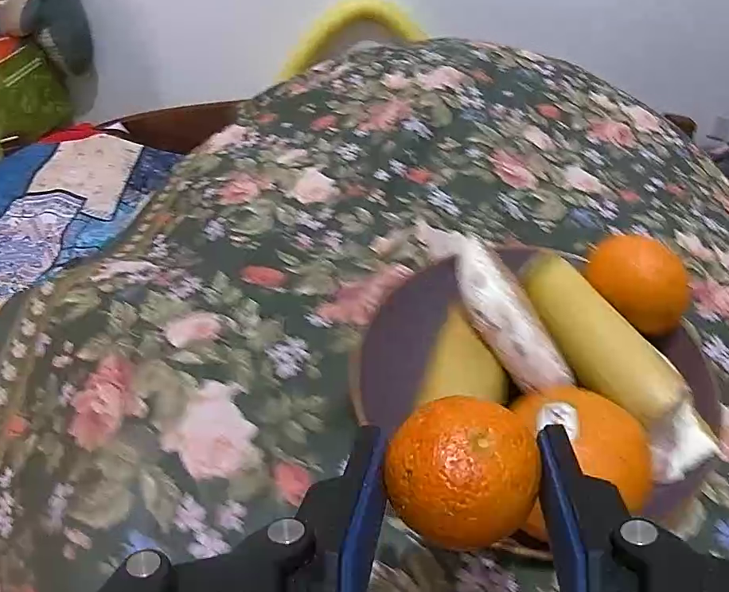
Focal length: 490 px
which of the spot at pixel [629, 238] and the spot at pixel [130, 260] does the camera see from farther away the spot at pixel [130, 260]
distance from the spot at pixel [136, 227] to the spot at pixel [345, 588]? around 48.9 cm
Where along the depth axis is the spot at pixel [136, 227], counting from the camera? around 47.8 cm
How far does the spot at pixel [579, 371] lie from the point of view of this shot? around 20.8 cm
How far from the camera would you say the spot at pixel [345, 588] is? around 6.9 cm
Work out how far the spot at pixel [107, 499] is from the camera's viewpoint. around 18.4 cm
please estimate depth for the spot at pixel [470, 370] around 20.7 cm
